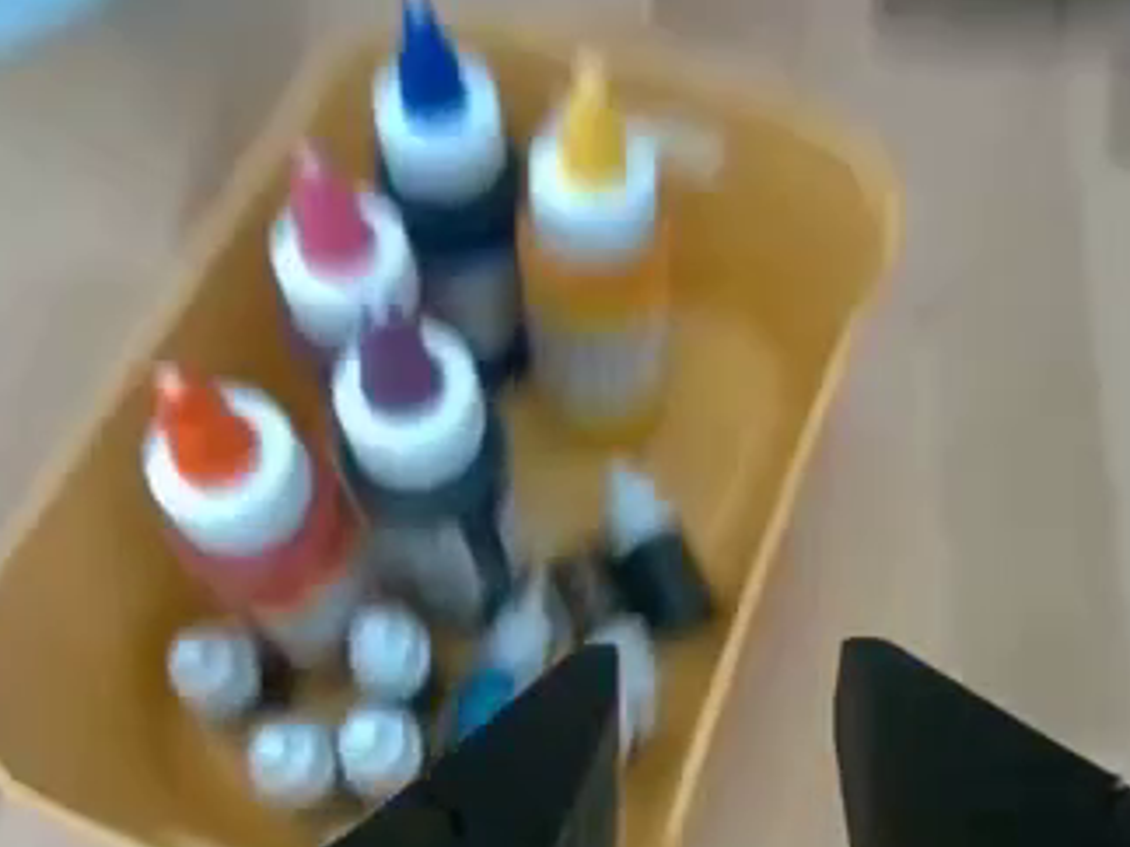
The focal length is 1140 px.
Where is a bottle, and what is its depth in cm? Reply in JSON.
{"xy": [250, 498], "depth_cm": 20.3}
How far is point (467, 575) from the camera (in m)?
0.254
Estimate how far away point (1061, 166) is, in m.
0.366
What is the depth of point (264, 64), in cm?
37.8
